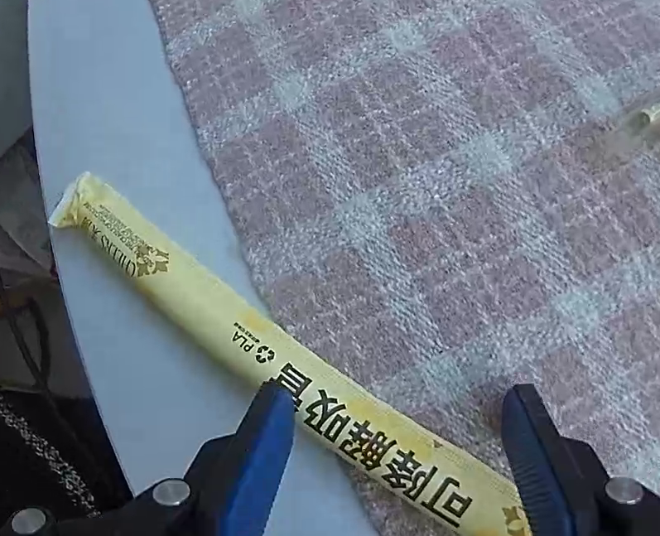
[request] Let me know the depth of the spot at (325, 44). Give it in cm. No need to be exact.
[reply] about 16cm
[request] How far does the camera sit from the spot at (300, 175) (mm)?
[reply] about 157mm
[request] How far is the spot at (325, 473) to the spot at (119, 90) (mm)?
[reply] about 166mm
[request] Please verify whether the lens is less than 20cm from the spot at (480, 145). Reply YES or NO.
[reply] YES
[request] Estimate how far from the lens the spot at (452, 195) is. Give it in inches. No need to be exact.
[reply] about 6in
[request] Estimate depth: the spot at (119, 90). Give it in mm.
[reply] about 190mm
